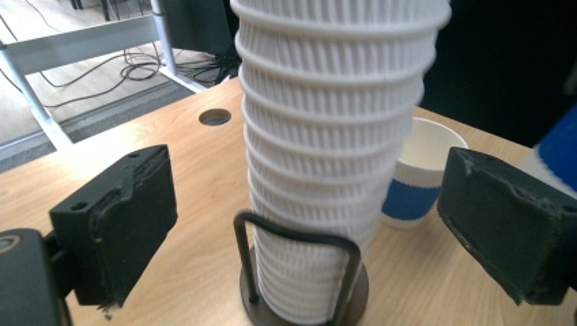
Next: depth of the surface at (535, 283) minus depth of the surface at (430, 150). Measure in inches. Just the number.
-8.7
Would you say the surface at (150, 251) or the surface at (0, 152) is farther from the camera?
surface at (0, 152)
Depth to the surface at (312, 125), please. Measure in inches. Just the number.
4.1
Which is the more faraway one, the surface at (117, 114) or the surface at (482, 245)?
surface at (117, 114)
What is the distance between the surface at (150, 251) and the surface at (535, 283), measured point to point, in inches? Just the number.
3.6
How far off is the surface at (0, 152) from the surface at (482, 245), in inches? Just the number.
71.7
